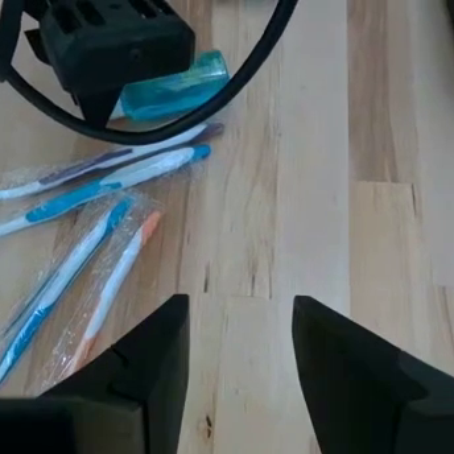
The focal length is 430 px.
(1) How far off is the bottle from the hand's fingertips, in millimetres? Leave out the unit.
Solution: 189
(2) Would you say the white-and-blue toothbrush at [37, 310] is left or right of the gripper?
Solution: left
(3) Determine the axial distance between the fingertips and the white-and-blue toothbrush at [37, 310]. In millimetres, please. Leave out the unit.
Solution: 113
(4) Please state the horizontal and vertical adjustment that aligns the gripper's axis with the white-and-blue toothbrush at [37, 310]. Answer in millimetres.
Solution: left 101, then down 66
